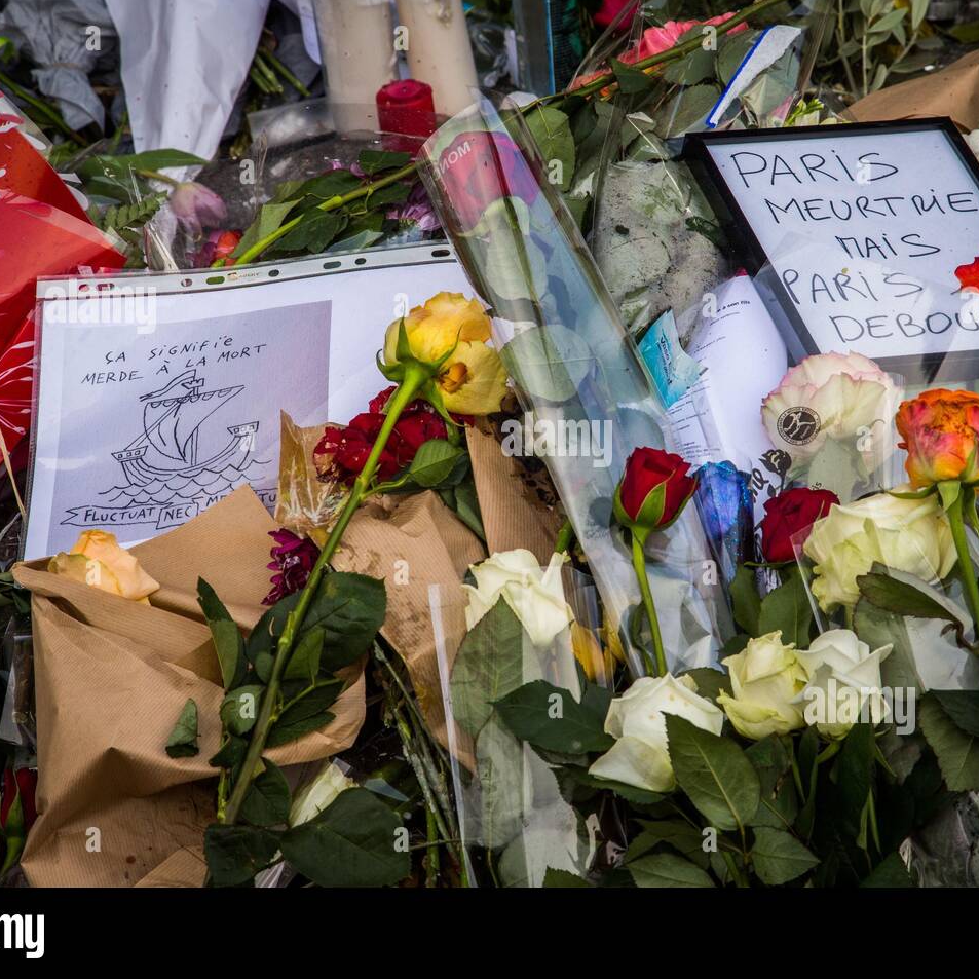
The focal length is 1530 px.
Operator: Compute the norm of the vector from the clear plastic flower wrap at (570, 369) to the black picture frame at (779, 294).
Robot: Approx. 7.3 inches
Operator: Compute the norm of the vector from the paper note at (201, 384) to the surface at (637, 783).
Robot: Approx. 19.6 inches
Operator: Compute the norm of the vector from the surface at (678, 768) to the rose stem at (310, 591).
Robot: Approx. 9.5 inches
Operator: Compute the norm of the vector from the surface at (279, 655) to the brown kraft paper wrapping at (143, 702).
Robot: Approx. 3.1 inches
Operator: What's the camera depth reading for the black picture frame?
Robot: Approx. 40.4 inches
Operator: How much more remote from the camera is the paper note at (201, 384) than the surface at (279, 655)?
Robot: Approx. 10.3 inches
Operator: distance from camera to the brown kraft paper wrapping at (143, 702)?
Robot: Approx. 33.3 inches
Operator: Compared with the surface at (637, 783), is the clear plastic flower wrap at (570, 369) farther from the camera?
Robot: Yes
